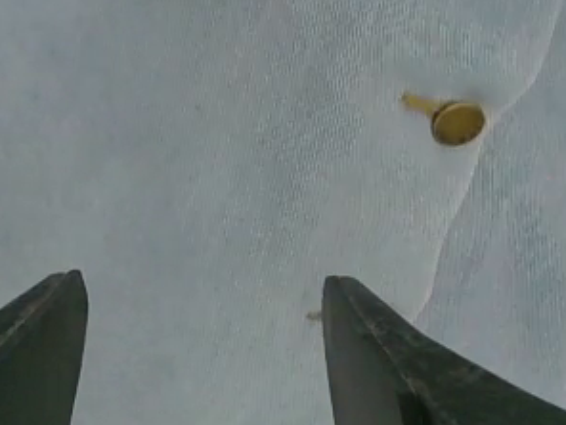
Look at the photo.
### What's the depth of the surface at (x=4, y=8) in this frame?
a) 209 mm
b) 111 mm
a)

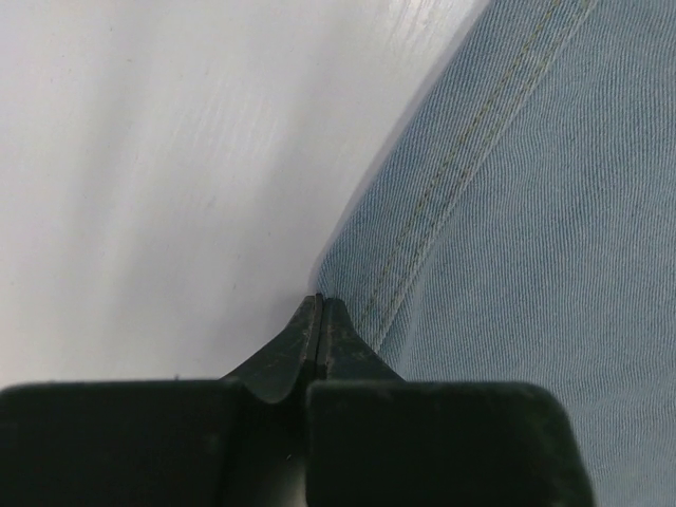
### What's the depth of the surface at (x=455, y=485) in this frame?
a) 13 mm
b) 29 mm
b)

